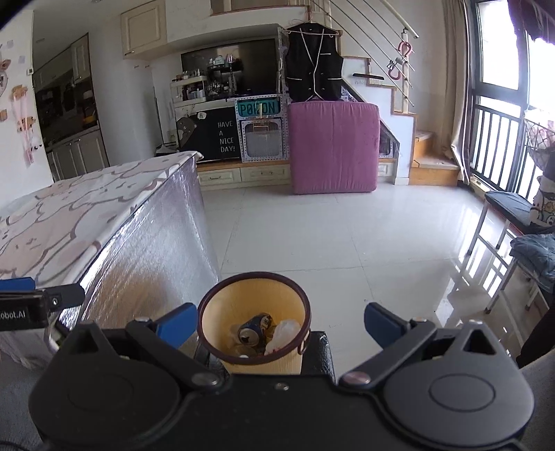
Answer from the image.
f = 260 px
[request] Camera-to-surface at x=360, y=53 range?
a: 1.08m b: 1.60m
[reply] b: 1.60m
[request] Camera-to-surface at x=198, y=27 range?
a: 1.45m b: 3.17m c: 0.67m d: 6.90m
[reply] a: 1.45m
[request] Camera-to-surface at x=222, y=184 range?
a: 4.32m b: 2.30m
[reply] b: 2.30m
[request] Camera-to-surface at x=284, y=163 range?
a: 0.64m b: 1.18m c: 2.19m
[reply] c: 2.19m
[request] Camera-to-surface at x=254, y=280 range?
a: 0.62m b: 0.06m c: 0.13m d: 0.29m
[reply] a: 0.62m
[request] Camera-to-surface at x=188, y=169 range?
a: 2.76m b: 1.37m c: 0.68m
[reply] c: 0.68m
